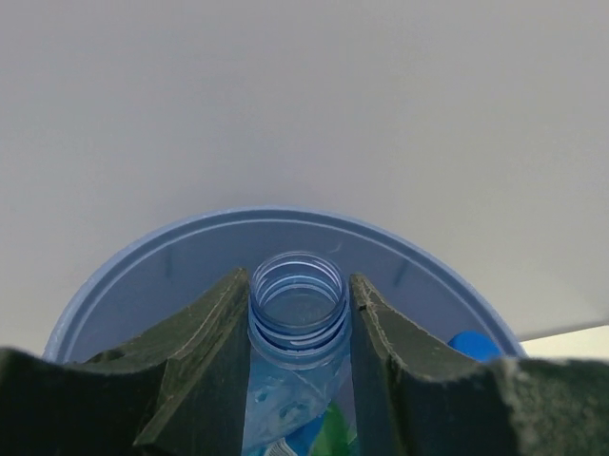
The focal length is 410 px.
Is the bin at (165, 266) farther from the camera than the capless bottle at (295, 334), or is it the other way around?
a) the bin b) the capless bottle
a)
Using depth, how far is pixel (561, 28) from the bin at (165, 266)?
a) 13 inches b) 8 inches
a)
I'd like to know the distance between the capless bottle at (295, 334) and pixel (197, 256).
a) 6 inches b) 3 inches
a)
